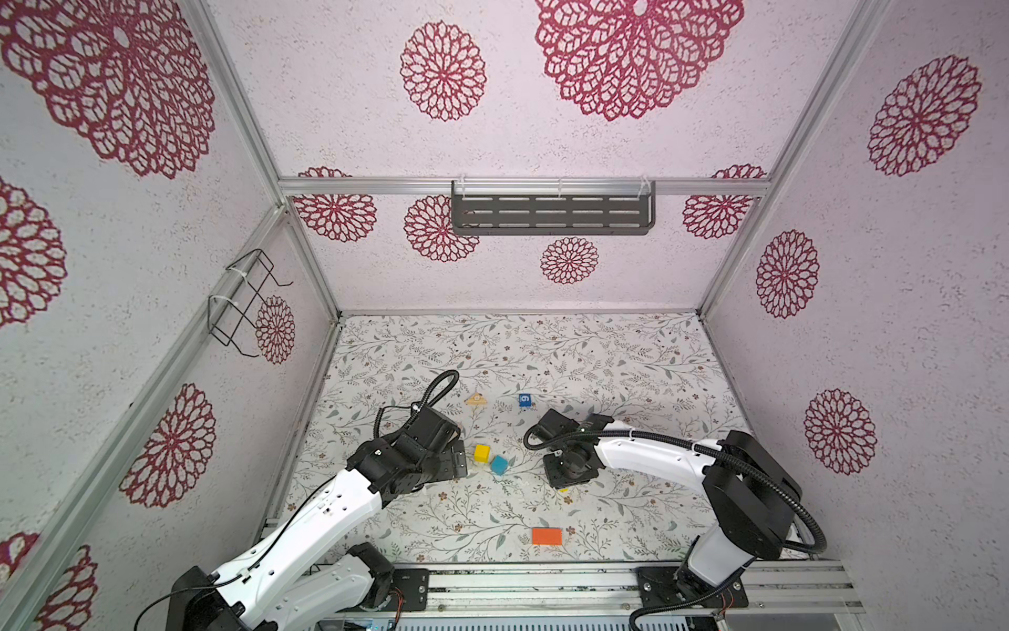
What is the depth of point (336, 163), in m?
0.92
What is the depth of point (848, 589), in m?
0.77
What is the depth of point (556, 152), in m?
0.91
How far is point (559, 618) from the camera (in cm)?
73.2
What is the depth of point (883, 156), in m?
0.70
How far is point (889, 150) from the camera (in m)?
0.69
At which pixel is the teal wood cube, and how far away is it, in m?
(498, 465), 0.924 m
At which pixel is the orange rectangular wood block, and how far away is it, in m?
(539, 536), 0.820 m
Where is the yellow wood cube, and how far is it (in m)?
(482, 453), 0.913 m
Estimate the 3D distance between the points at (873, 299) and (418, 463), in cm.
86.3
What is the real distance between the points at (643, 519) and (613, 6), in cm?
100.1
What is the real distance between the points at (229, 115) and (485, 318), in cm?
76.4
